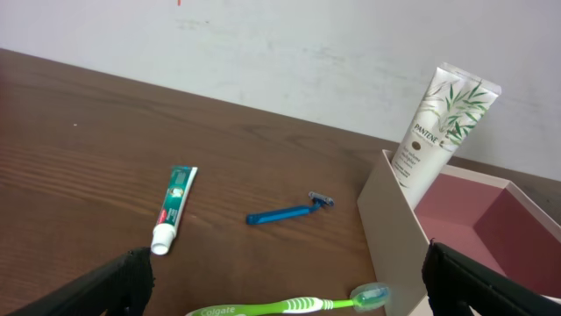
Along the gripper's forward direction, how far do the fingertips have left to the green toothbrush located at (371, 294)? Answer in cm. 11.5 cm
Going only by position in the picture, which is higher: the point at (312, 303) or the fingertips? the fingertips
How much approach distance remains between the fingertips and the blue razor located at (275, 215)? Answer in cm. 20.8 cm
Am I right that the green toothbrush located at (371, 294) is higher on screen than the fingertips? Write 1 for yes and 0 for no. 0
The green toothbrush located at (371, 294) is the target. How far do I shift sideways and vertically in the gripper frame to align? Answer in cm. 8.5 cm right / 16.3 cm down
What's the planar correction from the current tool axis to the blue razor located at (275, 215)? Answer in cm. 0.8 cm left / 14.0 cm down
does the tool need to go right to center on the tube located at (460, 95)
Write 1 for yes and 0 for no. 1
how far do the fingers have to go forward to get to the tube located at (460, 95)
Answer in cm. 20.9 cm
